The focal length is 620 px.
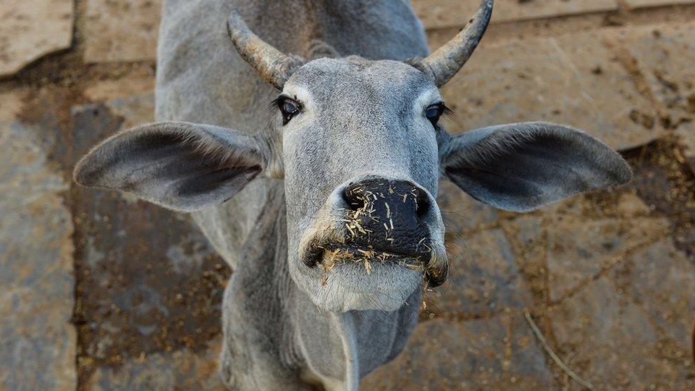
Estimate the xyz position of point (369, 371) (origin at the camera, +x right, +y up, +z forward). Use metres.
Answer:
(0.09, -0.74, 2.59)

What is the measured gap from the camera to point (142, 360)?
11.8 ft

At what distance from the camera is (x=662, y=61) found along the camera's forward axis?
5094 millimetres

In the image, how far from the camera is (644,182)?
14.8 ft

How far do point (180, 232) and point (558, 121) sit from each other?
2915 millimetres

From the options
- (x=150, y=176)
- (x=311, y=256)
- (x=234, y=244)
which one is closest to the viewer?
(x=311, y=256)

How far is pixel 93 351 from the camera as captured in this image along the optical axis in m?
3.63

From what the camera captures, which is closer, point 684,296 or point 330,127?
point 330,127

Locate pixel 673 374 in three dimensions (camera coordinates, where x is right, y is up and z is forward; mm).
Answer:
(1939, -1065, 3665)

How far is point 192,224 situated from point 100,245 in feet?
1.95

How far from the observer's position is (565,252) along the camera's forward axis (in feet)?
13.5

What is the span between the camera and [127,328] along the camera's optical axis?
3.73 metres

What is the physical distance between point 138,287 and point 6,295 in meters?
0.78

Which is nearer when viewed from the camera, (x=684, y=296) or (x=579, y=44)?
(x=684, y=296)

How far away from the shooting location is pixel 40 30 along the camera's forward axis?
5066 mm

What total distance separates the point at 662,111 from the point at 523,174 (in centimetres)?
294

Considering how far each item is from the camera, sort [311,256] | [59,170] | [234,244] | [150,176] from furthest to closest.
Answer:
[59,170], [234,244], [150,176], [311,256]

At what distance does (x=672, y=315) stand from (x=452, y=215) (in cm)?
150

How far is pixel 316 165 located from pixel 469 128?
292cm

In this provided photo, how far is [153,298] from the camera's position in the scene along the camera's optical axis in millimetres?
3844

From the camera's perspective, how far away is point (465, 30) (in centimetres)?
228

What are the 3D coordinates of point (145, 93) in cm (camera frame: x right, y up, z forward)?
(-157, 79, 476)
